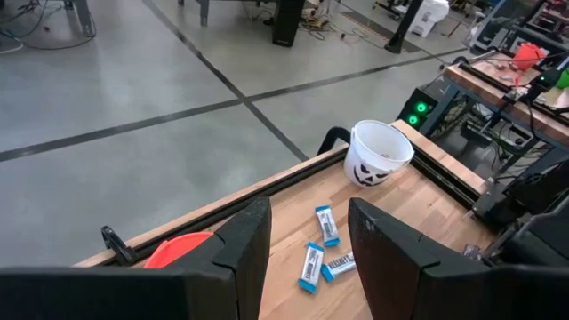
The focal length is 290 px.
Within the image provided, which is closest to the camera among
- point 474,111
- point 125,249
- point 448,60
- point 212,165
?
point 125,249

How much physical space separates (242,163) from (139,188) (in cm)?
62.4

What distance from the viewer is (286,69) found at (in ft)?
9.762

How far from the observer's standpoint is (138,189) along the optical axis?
154.8 centimetres

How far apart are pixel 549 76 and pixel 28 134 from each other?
274.1 cm

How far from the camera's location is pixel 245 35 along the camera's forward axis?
3330mm

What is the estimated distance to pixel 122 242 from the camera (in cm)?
44.4

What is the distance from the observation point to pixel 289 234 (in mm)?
569

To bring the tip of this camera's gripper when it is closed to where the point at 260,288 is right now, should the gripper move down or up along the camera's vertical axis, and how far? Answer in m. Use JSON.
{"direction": "down", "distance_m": 0.019}

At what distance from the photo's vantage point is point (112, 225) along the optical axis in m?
1.374

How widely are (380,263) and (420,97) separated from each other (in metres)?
2.348

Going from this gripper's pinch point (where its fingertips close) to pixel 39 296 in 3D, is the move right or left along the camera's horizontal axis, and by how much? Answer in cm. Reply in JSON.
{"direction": "left", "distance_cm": 4.0}

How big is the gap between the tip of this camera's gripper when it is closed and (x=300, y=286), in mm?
431

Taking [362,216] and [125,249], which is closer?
[362,216]

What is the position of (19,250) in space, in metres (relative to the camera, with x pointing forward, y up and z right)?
(1.198, -0.370, -1.123)

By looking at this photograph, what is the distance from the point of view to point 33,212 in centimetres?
132.1

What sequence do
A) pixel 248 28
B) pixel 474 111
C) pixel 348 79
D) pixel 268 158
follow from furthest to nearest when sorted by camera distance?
pixel 248 28 → pixel 348 79 → pixel 474 111 → pixel 268 158

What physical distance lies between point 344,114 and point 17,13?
9.558 ft

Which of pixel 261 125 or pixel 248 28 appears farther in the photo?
pixel 248 28

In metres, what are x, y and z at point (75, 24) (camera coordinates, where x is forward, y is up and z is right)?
(2.581, 1.251, -1.916)

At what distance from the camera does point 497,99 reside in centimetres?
146.1

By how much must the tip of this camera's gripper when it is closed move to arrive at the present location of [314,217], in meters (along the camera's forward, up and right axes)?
(0.504, -0.098, 0.049)

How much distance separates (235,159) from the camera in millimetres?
1888

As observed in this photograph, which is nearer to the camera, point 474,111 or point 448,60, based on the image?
point 474,111

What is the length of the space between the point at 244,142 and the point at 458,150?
1847 millimetres

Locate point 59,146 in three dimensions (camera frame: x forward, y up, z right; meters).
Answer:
(1.615, 0.091, -1.289)

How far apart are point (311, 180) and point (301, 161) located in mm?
1345
